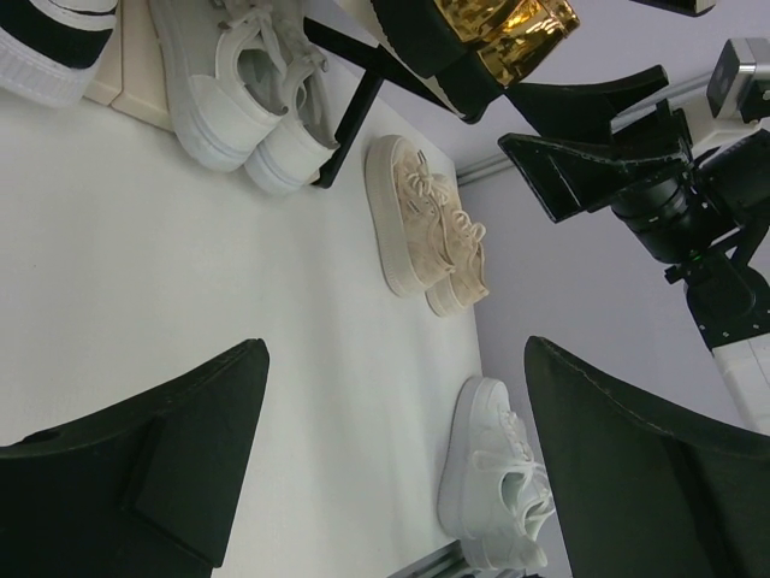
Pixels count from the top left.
(1) If a tool must reach the chunky white sneaker at x=223, y=60 from the side facing the black-and-white sneaker at x=52, y=41, is that left or right, from the camera's view?
Solution: left
(2) In a horizontally flipped copy of this photo, which side would the chunky white sneaker at x=223, y=60 be on compared with the black-and-white sneaker at x=52, y=41, left or right?
Solution: left
